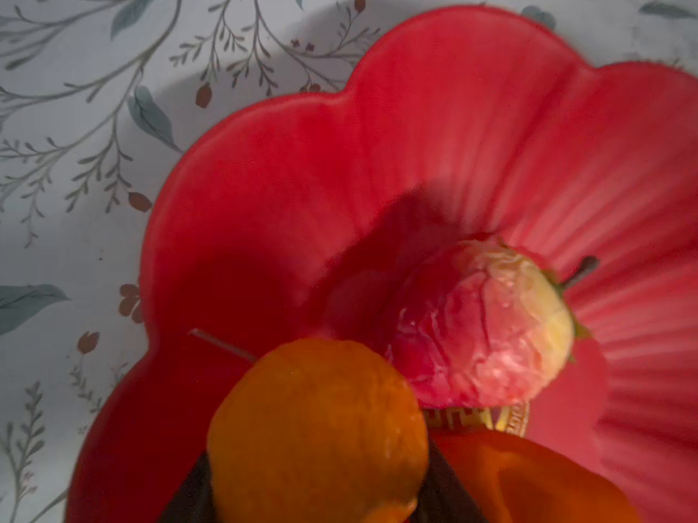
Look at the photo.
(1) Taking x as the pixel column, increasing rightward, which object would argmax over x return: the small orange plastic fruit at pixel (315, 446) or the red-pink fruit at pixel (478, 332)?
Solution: the red-pink fruit
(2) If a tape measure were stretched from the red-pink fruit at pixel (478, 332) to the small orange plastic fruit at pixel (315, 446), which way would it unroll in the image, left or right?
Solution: left
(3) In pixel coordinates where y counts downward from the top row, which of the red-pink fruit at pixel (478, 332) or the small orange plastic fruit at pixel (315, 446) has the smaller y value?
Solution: the red-pink fruit
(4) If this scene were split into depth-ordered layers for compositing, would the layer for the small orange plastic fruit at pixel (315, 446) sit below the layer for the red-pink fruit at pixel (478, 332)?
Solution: no
